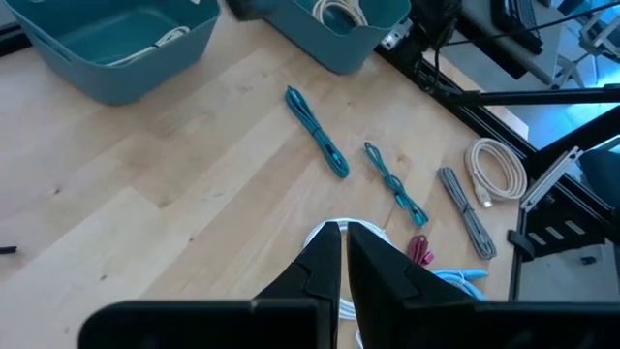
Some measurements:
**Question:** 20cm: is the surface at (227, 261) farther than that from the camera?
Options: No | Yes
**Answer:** Yes

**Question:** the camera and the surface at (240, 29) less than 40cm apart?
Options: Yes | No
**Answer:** No

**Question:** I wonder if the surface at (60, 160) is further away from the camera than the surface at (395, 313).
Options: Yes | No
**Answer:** Yes

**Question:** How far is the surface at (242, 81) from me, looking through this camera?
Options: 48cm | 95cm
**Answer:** 48cm

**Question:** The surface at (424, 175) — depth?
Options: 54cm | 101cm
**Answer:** 54cm

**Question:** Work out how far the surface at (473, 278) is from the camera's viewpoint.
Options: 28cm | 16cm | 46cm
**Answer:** 46cm

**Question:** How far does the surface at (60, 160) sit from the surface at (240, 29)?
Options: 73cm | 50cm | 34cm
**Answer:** 34cm

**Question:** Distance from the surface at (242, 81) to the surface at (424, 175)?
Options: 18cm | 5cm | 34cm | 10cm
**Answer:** 34cm

